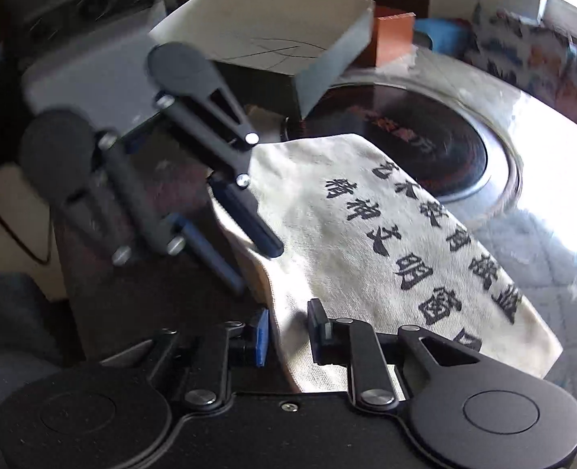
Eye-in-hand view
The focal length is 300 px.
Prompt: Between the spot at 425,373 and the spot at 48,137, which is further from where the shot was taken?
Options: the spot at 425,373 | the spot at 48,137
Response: the spot at 48,137

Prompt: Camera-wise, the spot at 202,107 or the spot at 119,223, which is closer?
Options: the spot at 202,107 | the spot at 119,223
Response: the spot at 119,223

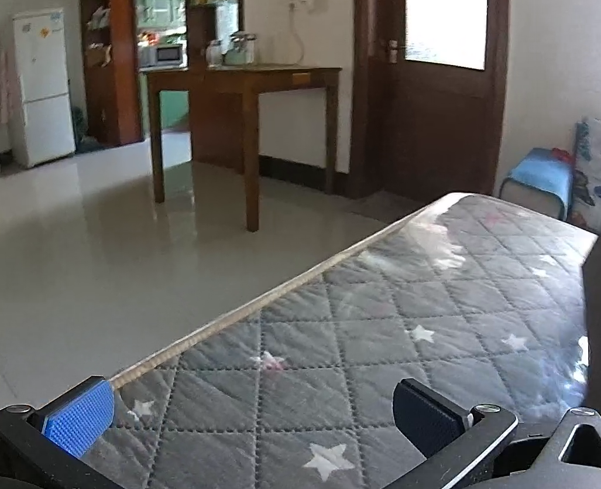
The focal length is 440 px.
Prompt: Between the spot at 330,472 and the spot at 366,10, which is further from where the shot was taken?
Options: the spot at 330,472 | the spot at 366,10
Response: the spot at 366,10

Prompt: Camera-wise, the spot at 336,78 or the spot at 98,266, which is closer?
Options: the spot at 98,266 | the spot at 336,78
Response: the spot at 98,266

